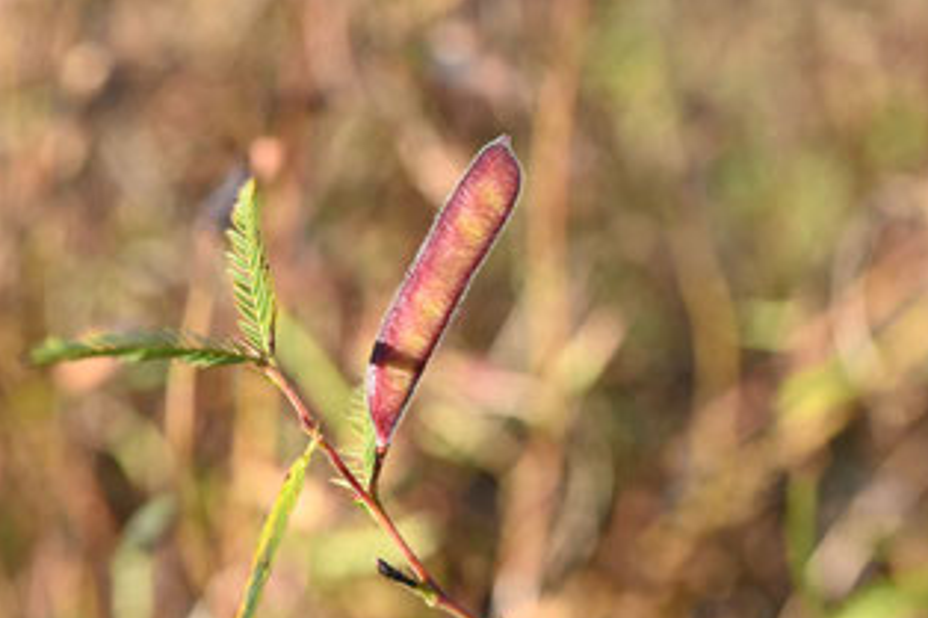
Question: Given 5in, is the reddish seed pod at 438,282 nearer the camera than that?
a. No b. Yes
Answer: a

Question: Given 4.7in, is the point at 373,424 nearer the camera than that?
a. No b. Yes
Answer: a

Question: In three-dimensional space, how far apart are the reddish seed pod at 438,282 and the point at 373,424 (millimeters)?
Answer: 19mm

